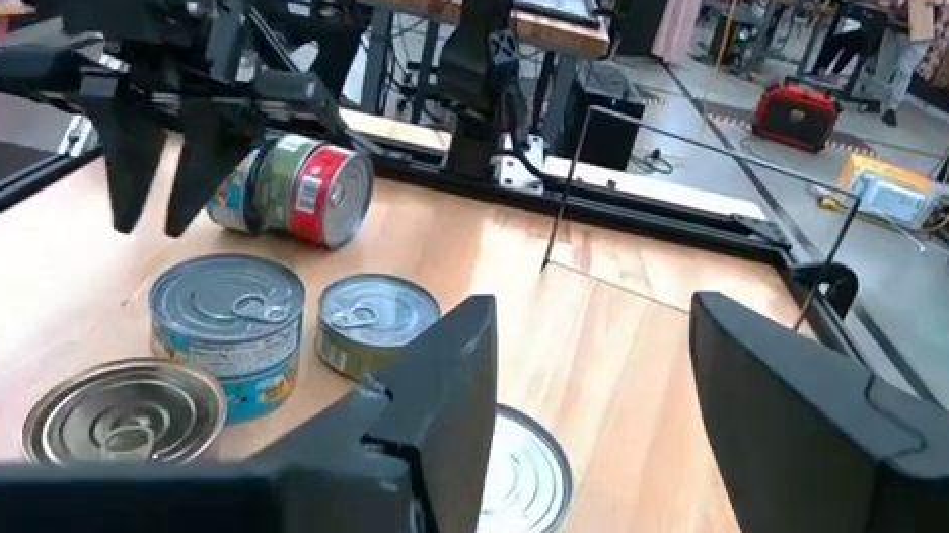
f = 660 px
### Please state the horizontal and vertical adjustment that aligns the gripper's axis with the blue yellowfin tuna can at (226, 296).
left by 7.5 in, down by 5.1 in

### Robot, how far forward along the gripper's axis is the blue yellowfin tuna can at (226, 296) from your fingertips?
10.2 in

